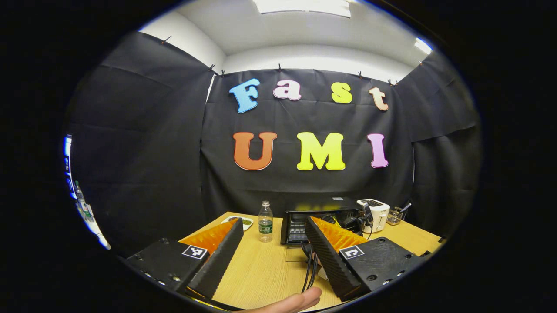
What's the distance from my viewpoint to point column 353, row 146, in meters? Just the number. 0.910
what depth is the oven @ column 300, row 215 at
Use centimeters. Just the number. 48.5
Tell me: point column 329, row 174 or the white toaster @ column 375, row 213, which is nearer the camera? white toaster @ column 375, row 213
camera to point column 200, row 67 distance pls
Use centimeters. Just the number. 81.7
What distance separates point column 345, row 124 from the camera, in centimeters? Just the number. 94.4
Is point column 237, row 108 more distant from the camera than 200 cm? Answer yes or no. No.
